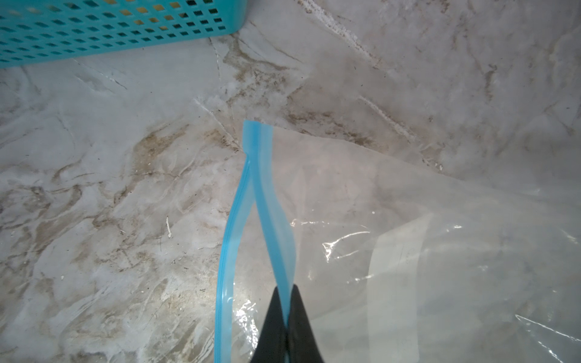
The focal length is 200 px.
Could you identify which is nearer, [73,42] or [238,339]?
[73,42]

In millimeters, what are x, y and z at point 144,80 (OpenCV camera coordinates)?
(-132, -87, 190)

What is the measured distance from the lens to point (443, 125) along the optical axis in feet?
0.666

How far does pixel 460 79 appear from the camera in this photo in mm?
201

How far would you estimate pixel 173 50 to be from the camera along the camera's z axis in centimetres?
19.0

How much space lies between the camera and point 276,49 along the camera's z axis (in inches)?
7.61

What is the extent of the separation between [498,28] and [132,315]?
447 mm

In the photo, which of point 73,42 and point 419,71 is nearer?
point 73,42

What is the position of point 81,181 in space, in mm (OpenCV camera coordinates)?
(-193, 1, 192)

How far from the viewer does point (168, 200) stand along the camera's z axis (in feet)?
0.643

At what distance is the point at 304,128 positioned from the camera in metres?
0.198

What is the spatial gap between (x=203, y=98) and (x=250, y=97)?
44 mm

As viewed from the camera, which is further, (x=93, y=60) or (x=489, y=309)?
(x=489, y=309)

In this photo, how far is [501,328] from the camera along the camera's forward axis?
214mm

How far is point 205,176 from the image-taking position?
0.644 ft

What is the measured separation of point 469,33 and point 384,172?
152 mm

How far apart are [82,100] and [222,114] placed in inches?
5.06

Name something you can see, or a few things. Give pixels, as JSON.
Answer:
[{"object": "blue zipper", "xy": [277, 204]}, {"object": "clear zip-top bag", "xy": [440, 236]}]
